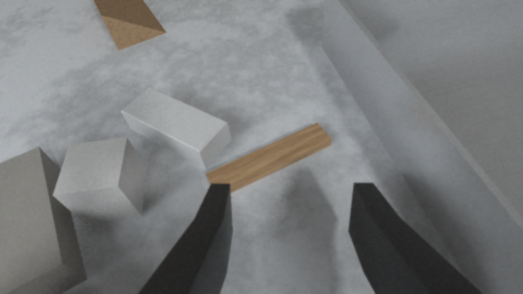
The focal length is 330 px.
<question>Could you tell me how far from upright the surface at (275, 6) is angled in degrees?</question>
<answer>90</answer>
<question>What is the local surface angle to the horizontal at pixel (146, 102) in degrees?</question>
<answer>0</answer>
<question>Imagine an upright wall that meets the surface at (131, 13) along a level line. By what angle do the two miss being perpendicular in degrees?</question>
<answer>36</answer>
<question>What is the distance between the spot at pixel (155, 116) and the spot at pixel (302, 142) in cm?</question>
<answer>8</answer>
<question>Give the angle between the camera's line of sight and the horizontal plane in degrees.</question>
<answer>51</answer>
